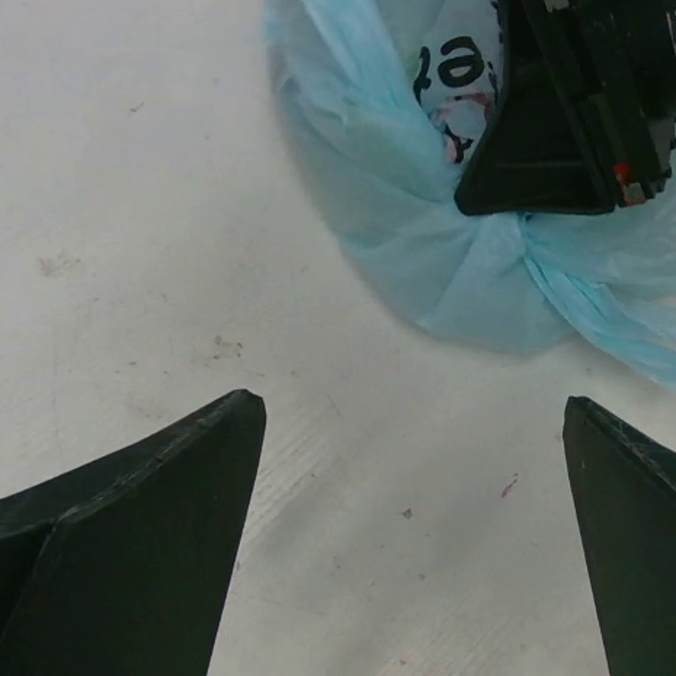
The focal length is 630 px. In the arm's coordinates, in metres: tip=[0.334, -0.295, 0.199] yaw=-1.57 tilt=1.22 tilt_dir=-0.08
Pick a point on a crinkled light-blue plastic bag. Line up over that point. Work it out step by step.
Crinkled light-blue plastic bag: at (509, 279)
Where the gripper would land: (350, 483)
Gap right in the picture: about 0.069 m
Gap up in the picture: about 0.095 m
Picture right, in the arm's axes = (cos(yaw), sin(yaw)) = (cos(-1.57), sin(-1.57)) = (0.001, -1.000)
Picture up, in the arm's axes = (-sin(yaw), cos(yaw)) = (1.000, 0.001)
Move = gap right * picture right + gap up * picture up = 0.069 * (0.001, -1.000) + 0.095 * (1.000, 0.001) = (0.095, -0.069) m
Target = tip + move = (0.334, -0.295) + (0.095, -0.069) = (0.429, -0.364) m
Length of the move = sqrt(0.095^2 + (-0.069)^2) = 0.117 m
Already lined up (within 0.02 m)? 0.117 >= 0.02, so no
